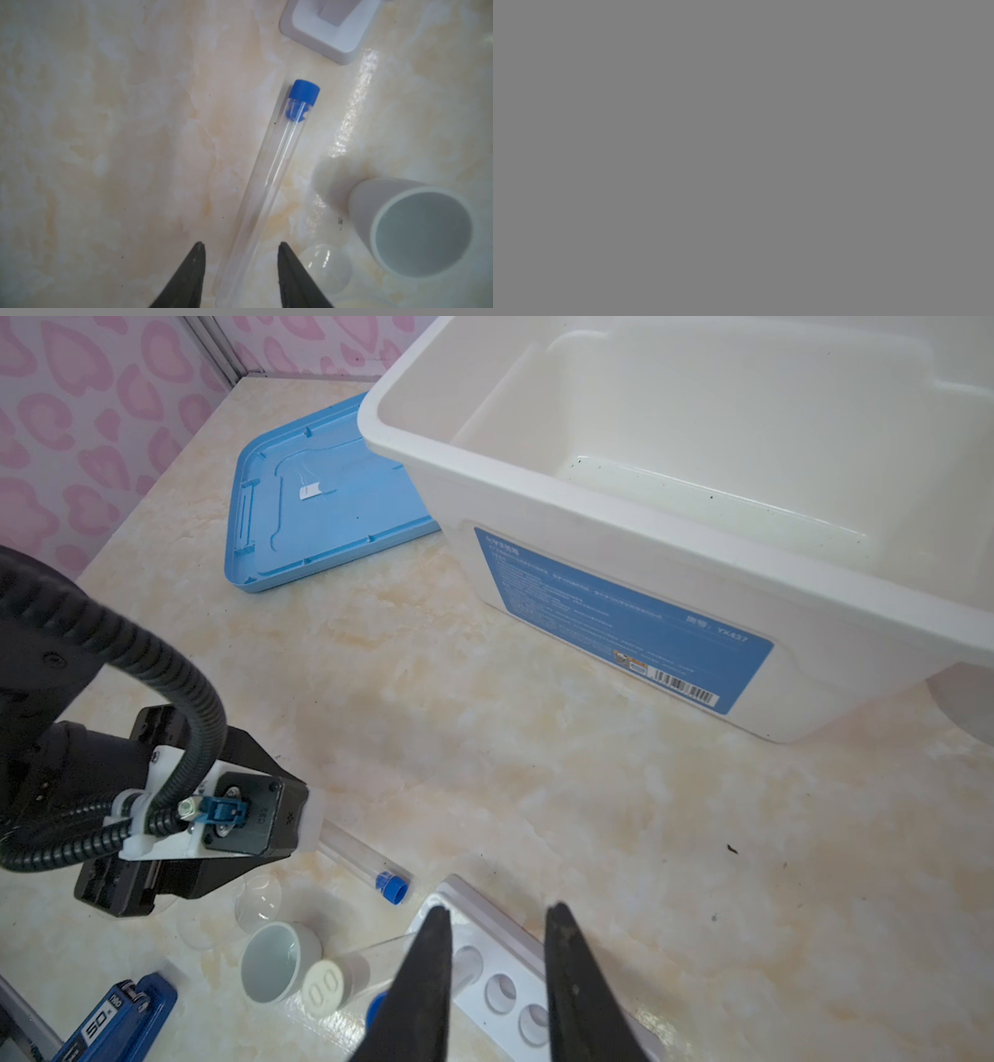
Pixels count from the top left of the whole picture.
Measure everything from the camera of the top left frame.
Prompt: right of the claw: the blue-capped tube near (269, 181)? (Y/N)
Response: Y.

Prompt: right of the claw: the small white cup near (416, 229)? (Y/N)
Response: Y.

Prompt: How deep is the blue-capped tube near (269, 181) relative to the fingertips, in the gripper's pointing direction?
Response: 1.5 inches more.

